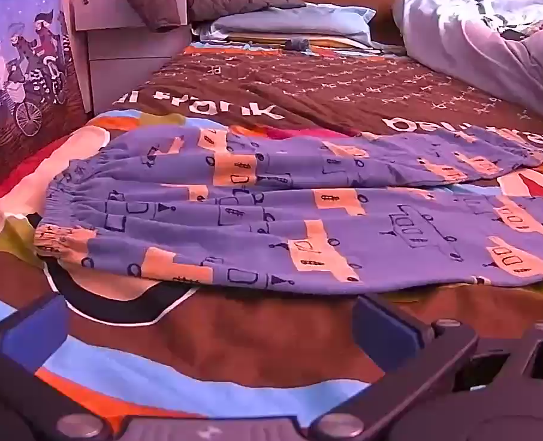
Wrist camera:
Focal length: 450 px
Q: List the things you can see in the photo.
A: There is a pair of patterned trousers on a bed with a colourful bedspread, with folded fabric and bedding behind and gripper jaws in front.
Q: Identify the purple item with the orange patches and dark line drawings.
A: It is a pair of trousers with an elasticated waist, laid out flat.
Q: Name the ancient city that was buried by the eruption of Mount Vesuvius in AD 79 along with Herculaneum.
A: Pompeii
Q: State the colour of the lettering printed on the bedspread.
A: The lettering is white.
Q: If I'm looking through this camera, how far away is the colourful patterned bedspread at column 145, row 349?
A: 214 millimeters
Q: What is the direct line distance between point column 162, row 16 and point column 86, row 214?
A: 1198 millimeters
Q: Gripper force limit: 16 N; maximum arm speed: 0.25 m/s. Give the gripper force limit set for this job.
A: 16 N
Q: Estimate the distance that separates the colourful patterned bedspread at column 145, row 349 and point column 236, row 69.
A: 841 millimeters
